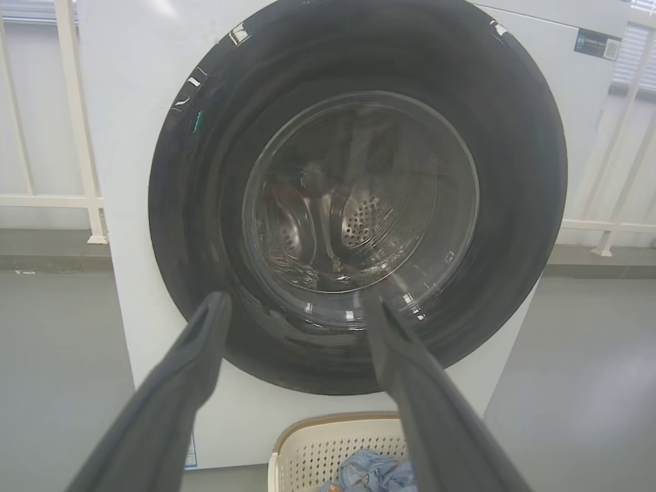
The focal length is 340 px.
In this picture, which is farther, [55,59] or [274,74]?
[55,59]

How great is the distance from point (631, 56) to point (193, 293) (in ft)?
6.01

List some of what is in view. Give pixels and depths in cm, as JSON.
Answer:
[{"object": "door", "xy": [525, 170], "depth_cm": 40.0}]

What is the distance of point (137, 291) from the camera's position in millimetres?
393

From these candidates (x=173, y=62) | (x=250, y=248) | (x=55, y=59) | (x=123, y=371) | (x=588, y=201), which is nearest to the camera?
(x=173, y=62)

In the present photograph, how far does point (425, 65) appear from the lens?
1.134ft

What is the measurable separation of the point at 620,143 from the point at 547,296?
76.9 centimetres

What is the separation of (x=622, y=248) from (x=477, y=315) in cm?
177.2

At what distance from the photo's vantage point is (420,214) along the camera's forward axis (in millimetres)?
471

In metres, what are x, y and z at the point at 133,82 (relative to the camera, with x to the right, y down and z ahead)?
(-0.187, -0.158, 0.318)

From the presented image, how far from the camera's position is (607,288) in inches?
58.04

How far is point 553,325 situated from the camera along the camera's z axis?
1141 mm

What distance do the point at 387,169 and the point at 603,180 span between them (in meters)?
1.61

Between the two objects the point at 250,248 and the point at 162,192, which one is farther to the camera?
the point at 250,248

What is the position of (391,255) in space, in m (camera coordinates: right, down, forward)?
(0.094, 0.015, 0.498)

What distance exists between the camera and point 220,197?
36.6cm

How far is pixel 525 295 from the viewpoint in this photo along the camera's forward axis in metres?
0.46

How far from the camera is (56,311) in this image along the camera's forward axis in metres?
0.92
